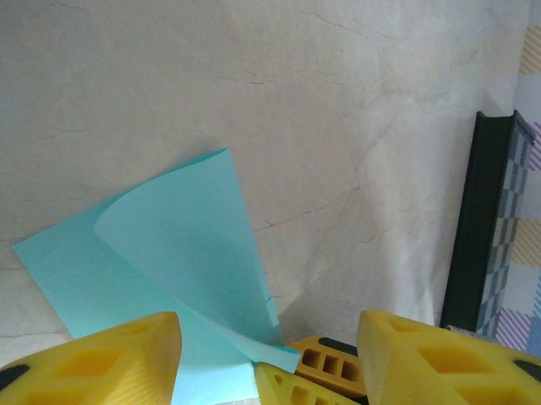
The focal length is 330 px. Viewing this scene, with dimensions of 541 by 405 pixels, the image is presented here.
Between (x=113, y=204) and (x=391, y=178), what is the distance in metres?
0.24

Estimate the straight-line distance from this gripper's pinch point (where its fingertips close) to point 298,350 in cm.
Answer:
12.2

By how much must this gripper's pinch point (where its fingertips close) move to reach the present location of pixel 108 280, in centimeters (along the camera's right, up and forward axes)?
(-6.5, 0.3, 4.3)

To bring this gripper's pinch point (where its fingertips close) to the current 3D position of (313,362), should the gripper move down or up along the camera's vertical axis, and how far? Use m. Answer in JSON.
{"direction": "down", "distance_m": 0.062}

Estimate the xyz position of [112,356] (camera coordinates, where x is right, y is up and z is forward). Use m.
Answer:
(-0.033, -0.033, 0.071)

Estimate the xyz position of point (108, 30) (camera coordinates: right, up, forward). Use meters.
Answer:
(-0.059, 0.065, 0.122)

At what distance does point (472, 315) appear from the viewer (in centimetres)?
43.9

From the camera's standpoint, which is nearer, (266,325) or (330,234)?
(266,325)

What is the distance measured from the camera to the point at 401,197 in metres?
0.32

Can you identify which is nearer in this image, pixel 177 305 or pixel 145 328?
pixel 145 328

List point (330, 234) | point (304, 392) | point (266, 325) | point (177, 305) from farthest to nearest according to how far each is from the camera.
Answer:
1. point (330, 234)
2. point (266, 325)
3. point (304, 392)
4. point (177, 305)

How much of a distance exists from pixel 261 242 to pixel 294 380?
80 mm

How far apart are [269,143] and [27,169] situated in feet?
0.38

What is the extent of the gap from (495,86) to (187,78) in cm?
53.1

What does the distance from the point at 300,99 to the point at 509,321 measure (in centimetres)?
67.2

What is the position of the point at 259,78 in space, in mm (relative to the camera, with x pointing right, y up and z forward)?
(-3, 67, 176)

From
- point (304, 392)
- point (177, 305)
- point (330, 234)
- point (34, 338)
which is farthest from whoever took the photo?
point (330, 234)

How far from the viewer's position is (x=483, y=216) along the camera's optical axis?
437 mm

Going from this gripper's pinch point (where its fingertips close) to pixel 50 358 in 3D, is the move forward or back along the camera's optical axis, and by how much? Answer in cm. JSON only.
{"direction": "back", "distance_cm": 2.6}

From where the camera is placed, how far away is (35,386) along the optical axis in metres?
0.06

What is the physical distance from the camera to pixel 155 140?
0.14m

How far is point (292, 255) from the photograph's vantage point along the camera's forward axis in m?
0.22

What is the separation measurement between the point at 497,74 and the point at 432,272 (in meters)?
0.32

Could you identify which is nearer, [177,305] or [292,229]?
[177,305]

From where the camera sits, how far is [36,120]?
0.365ft

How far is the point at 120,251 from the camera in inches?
5.43

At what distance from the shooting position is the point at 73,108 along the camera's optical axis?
0.12m
